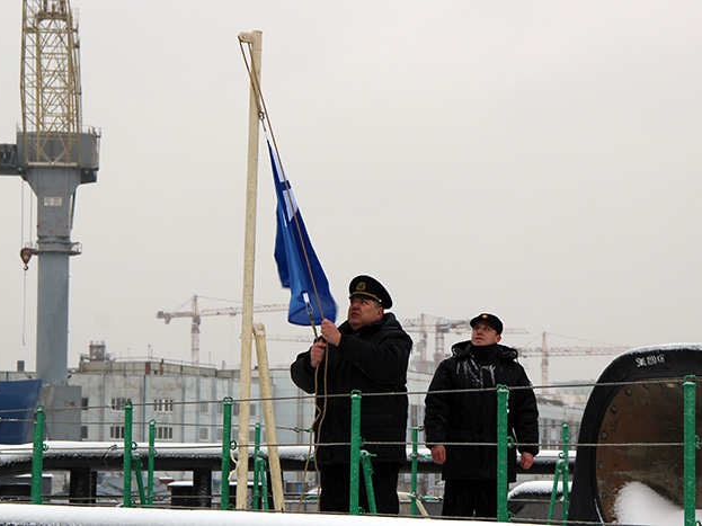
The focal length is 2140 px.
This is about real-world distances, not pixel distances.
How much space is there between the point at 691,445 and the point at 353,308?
11.1 feet

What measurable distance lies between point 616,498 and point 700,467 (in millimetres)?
536

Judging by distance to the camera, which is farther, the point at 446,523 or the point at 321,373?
the point at 321,373

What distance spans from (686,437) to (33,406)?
70.5 metres

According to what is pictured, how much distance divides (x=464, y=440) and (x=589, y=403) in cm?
77

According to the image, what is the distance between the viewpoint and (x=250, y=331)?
44.3 ft

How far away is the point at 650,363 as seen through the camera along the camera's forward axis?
464 inches

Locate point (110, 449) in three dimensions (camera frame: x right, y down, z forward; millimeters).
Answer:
(-2123, 1654, 18913)

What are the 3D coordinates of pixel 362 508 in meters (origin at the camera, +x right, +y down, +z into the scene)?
(0.07, 1.45, 12.59)

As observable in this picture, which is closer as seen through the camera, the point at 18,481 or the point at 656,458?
the point at 656,458

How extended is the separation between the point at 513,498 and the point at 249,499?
3597mm

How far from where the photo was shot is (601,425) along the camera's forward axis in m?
12.4

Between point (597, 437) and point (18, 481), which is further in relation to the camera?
point (18, 481)

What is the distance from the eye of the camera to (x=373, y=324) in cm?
1237

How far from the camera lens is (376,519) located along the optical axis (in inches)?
429

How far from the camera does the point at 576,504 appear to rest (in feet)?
41.1

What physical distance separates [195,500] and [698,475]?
1250 centimetres

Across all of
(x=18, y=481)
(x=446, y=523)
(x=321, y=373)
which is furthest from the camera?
(x=18, y=481)

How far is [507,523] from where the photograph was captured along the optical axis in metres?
10.3

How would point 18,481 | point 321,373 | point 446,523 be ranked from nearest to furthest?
point 446,523 < point 321,373 < point 18,481

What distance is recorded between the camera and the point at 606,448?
12429 mm

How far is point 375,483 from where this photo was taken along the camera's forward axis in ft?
41.2

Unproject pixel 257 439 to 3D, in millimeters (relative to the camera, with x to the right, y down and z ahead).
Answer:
(-740, 1399, 16919)
